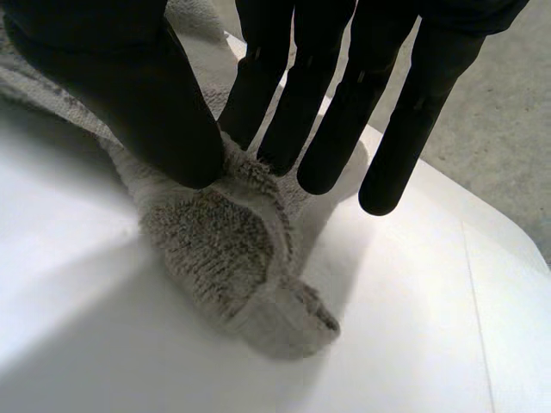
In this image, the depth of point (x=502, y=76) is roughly 44.5 centimetres.
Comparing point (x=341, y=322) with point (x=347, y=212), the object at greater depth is point (x=347, y=212).
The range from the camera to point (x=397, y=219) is 27.3 centimetres.
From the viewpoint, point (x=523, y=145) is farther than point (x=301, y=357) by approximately 33.3 centimetres.
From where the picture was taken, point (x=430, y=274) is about 22.9 centimetres away.
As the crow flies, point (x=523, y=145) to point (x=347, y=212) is 38.3 centimetres.
